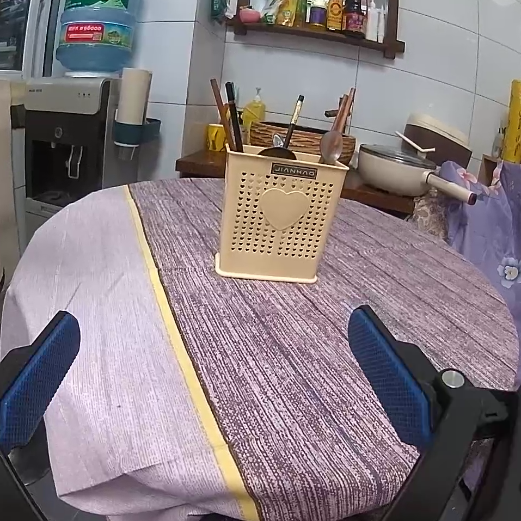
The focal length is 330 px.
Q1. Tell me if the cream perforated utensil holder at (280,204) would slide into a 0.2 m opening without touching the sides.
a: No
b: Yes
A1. b: Yes

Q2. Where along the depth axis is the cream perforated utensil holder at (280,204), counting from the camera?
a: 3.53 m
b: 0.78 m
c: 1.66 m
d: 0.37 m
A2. d: 0.37 m

